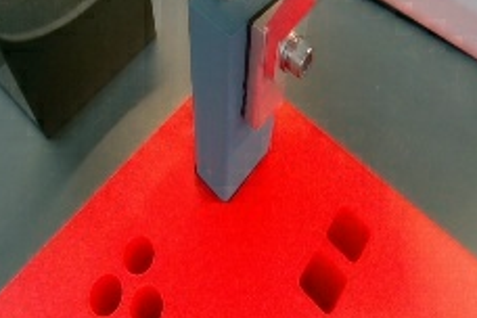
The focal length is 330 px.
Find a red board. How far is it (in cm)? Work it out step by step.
Location: (319, 291)
Edge pixels: (34, 261), (475, 261)
Apparent size = 475 − 34 = 441 px
Real size ≈ 21.7 cm
Depth = focal length × real size ÷ apparent size = 330 × 21.7 ÷ 441 = 16.2 cm
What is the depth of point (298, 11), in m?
0.104
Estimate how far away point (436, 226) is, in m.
0.168
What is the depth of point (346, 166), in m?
0.184
